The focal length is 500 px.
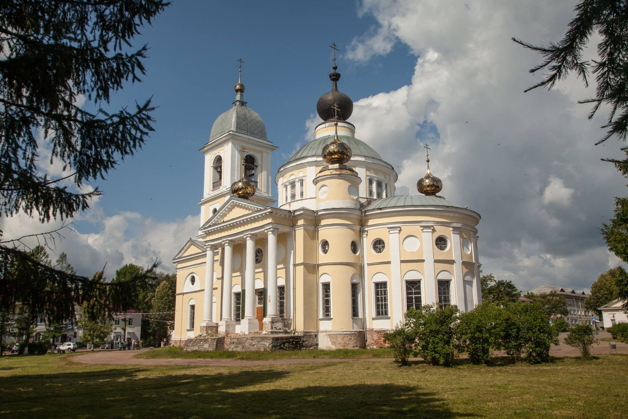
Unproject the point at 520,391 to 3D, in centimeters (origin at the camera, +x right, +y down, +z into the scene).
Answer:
(418, 367, 1003)

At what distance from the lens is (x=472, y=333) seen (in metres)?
15.1

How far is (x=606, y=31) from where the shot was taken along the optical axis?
4.43m

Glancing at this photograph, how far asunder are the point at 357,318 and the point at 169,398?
53.6 feet

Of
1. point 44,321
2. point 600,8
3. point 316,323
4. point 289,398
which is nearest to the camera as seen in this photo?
point 600,8

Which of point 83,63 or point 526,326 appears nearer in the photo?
point 83,63

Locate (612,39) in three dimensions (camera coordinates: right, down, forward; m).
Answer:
(2.66, -1.51, 4.43)

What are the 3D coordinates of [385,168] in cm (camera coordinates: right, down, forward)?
(479, -276, 3338)

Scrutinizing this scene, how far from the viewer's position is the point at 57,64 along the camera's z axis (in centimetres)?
652

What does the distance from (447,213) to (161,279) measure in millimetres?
46642

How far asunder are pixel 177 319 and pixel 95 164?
31.7 meters

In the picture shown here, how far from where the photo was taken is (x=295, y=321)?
25.6 meters

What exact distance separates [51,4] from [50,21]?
0.77 feet

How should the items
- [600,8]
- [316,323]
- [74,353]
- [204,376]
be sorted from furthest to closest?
1. [74,353]
2. [316,323]
3. [204,376]
4. [600,8]

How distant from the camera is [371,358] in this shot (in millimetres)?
20500

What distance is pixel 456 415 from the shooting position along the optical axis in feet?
25.7

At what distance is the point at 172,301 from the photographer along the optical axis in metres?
56.7

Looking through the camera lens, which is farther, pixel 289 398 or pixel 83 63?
pixel 289 398

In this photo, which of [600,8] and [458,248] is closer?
[600,8]

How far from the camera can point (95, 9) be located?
24.2ft

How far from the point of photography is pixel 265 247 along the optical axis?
28.5m

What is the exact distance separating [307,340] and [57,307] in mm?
18992

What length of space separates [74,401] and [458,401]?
7.54 metres
